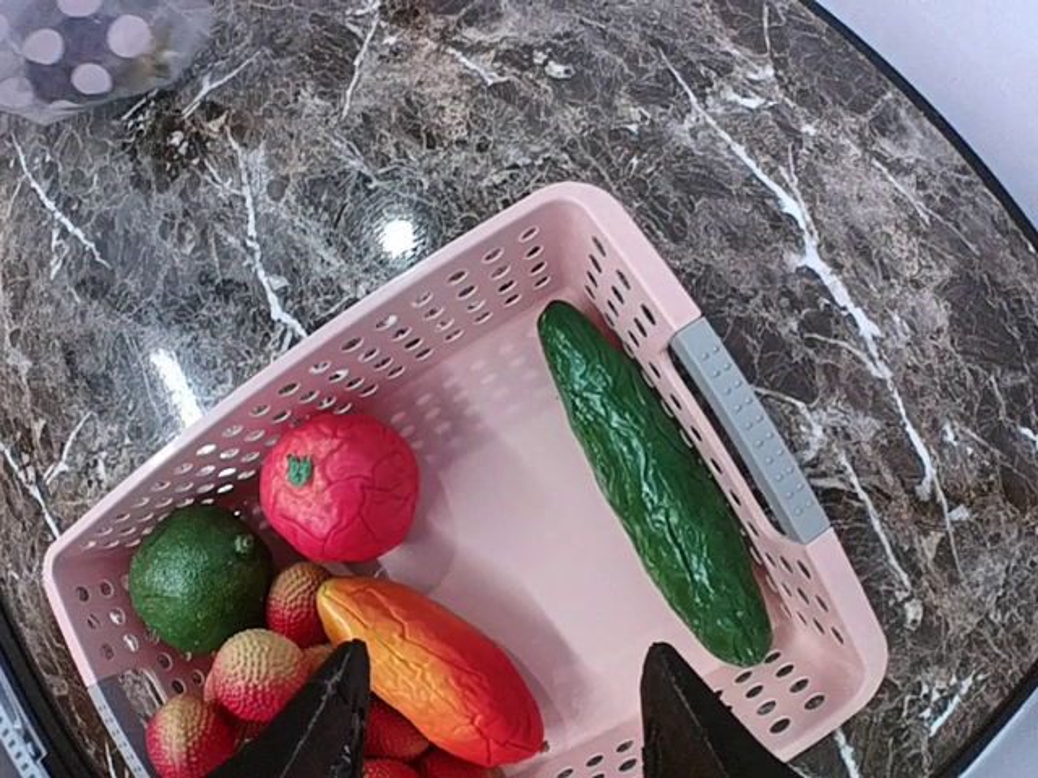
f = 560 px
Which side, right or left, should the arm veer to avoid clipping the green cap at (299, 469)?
right

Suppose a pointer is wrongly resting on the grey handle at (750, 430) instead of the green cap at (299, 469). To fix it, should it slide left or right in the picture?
left

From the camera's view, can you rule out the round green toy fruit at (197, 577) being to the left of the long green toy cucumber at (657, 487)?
no

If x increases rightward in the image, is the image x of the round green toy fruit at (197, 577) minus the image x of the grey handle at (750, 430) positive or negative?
negative

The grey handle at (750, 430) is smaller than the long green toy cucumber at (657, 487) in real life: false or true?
true

